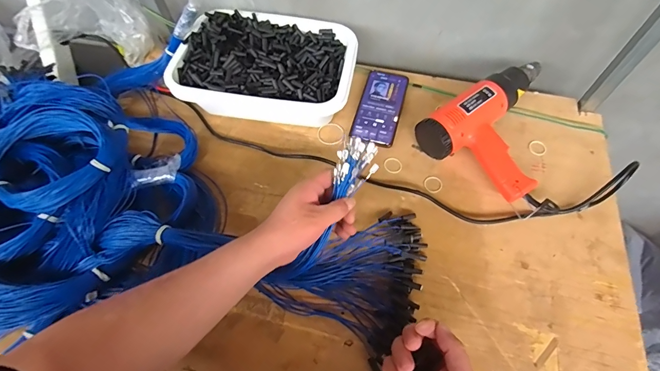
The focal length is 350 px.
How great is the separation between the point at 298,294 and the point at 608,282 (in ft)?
1.439

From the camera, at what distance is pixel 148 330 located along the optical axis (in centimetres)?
37.9

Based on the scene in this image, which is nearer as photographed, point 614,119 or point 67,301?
point 67,301

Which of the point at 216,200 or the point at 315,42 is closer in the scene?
the point at 216,200

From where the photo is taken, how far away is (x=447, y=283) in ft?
1.571

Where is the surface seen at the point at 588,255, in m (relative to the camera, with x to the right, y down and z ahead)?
(0.384, 0.103, 0.492)

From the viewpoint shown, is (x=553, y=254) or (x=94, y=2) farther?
(x=94, y=2)

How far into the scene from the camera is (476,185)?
54.8cm

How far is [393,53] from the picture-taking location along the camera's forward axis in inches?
28.67

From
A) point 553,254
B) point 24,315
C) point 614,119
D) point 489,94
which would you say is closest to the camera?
point 24,315

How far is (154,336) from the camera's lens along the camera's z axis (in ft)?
1.251

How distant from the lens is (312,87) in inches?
22.33

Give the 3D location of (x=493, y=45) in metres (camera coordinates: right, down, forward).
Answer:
(0.314, -0.267, 0.642)

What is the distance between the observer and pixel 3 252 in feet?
1.566

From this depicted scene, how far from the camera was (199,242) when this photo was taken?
1.625 feet

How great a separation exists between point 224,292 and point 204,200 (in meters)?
0.185

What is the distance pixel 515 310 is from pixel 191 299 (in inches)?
16.08

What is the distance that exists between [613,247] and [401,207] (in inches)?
12.50

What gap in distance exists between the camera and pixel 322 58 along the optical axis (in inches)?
24.12

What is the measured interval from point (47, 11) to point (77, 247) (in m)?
0.478

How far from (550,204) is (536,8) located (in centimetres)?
33.8

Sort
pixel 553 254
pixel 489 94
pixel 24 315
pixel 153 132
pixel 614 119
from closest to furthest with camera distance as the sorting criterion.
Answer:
pixel 24 315
pixel 553 254
pixel 489 94
pixel 153 132
pixel 614 119

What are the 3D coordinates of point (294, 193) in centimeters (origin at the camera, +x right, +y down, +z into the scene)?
(-4.3, 0.9, 43.8)
